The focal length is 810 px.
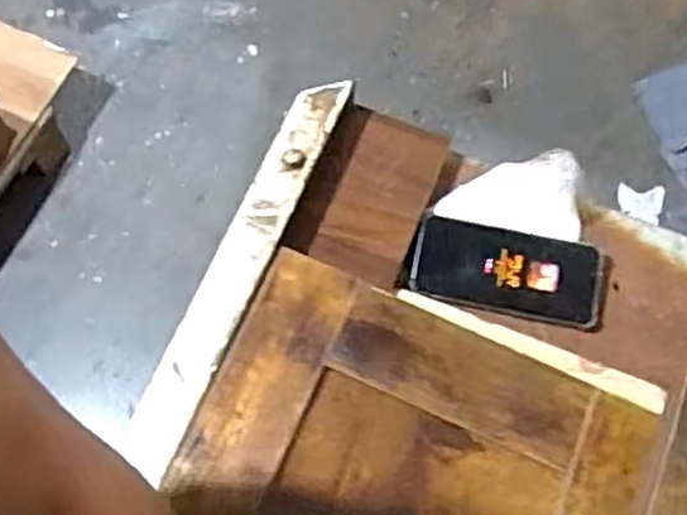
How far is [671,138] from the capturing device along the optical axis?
5.892ft

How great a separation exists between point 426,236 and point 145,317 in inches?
35.99

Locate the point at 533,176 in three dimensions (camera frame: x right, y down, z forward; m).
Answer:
(0.179, -0.077, 0.759)

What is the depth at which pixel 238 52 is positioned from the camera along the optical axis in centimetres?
179.9

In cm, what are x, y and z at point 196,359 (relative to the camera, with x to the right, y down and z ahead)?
(-12.5, 8.6, 69.6)

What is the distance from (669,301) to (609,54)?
1.296 m

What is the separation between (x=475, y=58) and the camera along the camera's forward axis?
183.6 centimetres

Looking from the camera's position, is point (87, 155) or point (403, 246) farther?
point (87, 155)

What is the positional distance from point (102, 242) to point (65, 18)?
54.6 centimetres

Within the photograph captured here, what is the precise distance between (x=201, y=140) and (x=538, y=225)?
1.134m

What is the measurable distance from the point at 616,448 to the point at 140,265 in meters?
1.194

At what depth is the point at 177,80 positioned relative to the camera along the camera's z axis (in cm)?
178.8

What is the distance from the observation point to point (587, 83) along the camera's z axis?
6.095 ft

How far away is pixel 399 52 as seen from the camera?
181.8 centimetres

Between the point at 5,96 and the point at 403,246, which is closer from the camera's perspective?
the point at 403,246

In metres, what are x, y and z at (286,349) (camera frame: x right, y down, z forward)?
(-0.039, 0.062, 0.551)

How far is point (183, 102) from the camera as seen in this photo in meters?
1.761

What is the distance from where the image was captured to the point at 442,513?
20.90 inches

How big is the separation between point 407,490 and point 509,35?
151.2cm

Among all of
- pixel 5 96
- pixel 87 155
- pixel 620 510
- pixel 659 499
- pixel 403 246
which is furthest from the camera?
pixel 87 155

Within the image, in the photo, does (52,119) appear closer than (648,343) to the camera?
No

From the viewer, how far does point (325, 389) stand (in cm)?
54.6

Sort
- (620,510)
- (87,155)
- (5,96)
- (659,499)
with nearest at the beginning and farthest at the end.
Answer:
(659,499)
(620,510)
(5,96)
(87,155)
